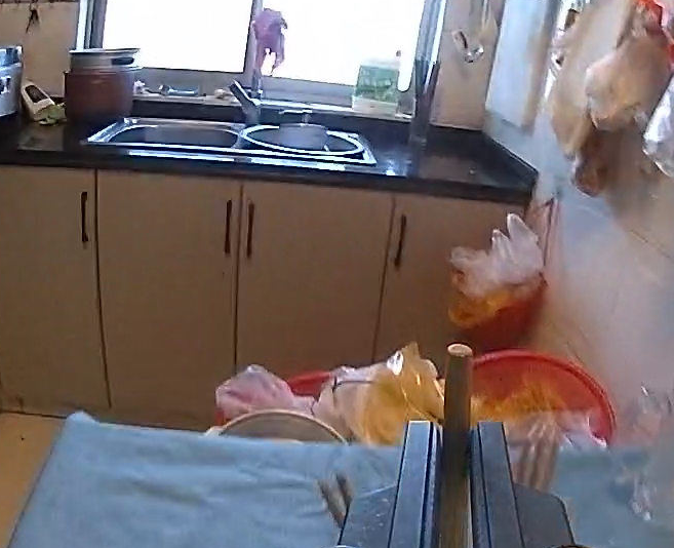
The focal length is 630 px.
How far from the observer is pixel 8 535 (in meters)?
1.273

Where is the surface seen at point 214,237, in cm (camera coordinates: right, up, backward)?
(-29.9, 8.7, -152.0)

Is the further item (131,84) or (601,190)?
(131,84)

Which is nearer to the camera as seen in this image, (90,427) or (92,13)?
(90,427)

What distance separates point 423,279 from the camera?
1585 millimetres

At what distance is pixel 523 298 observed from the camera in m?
1.367

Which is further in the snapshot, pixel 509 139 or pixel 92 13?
pixel 92 13

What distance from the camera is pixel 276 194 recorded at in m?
1.487

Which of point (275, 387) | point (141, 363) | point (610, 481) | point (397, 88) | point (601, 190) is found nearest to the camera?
point (610, 481)

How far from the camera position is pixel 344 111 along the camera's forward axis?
6.499 feet

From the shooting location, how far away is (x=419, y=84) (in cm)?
191.4

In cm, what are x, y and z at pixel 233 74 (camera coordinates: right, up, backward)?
(-35.8, 65.0, -199.9)

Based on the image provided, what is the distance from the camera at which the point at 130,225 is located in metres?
1.496

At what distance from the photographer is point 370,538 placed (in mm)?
86

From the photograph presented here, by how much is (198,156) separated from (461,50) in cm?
89.1

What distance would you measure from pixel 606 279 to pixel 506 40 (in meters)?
0.885

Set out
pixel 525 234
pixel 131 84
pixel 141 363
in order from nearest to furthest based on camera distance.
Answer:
pixel 525 234 → pixel 141 363 → pixel 131 84

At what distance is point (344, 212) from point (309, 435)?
67.4 cm

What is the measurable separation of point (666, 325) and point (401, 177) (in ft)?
2.506

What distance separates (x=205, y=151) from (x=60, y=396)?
32.34 inches

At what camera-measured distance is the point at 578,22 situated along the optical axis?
1.181 metres

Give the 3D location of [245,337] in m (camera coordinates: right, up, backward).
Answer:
(-0.240, -0.162, -1.630)

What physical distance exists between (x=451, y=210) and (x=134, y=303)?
838 mm
